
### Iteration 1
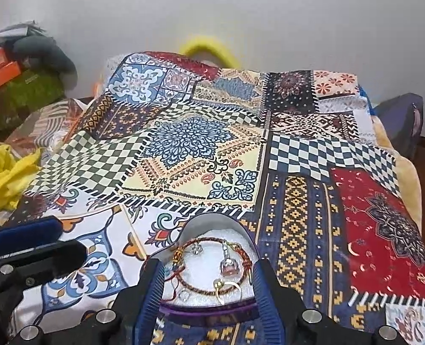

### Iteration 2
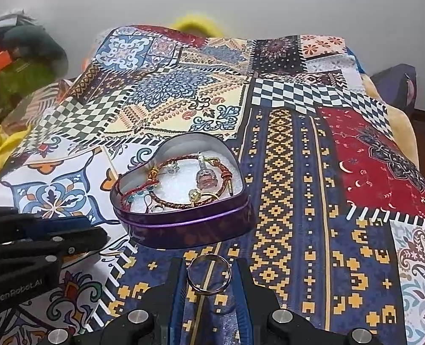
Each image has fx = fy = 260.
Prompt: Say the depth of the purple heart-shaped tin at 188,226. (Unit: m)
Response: 0.163

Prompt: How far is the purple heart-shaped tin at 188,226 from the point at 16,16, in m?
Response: 1.877

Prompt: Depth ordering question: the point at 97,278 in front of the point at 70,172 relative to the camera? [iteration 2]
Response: Yes

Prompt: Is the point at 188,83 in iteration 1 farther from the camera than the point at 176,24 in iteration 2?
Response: No

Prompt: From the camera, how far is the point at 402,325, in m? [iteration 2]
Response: 0.102

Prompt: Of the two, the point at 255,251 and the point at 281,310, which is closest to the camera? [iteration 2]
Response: point at 281,310

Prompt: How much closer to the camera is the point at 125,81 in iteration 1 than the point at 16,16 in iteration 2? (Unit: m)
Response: 0.480

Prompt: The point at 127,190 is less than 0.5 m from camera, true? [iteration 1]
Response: Yes

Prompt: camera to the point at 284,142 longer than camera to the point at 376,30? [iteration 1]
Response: No

